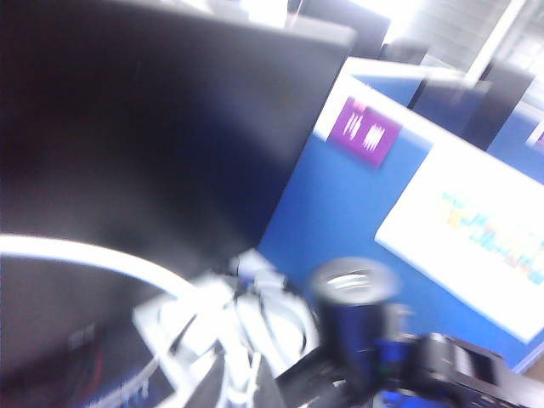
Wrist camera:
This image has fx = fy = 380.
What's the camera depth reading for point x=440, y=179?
Approximately 0.65 m
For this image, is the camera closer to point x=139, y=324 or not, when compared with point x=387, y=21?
Yes
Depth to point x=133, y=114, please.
Approximately 0.29 m
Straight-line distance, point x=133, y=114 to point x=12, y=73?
Approximately 0.09 m
